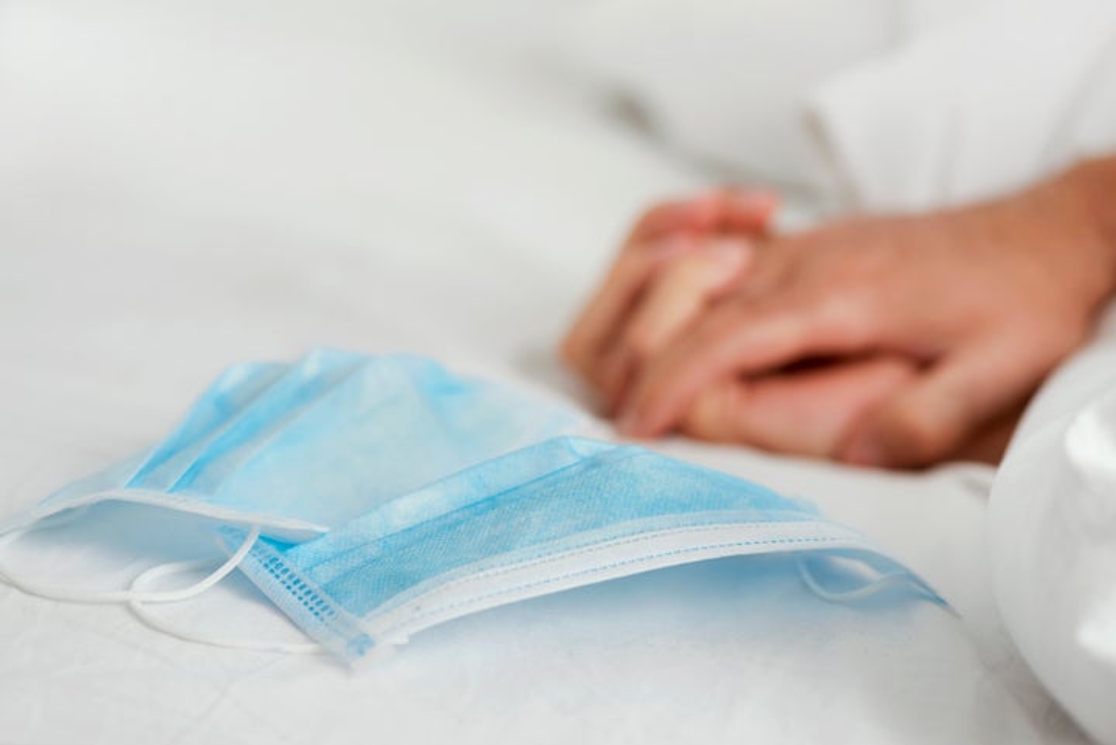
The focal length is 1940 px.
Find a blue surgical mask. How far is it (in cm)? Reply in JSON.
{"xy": [543, 544], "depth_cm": 43.8}
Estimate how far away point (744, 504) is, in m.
0.454
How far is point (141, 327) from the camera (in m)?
0.627
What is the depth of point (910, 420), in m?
0.568
